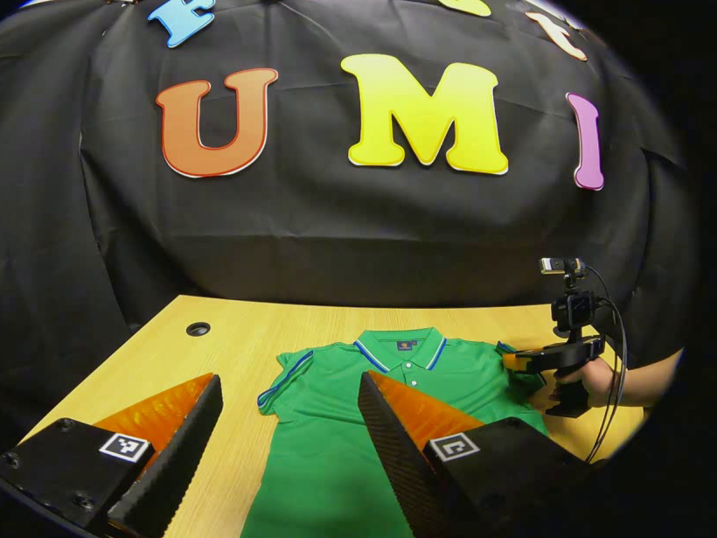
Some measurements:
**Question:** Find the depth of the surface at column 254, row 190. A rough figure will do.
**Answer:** about 506 mm

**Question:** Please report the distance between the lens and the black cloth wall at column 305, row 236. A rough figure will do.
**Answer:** about 548 mm

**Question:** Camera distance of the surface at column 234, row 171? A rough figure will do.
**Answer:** about 487 mm

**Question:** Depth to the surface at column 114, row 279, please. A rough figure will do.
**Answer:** about 512 mm

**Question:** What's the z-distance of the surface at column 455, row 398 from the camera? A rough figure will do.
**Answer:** about 341 mm

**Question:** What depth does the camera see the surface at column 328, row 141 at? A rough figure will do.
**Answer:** about 481 mm

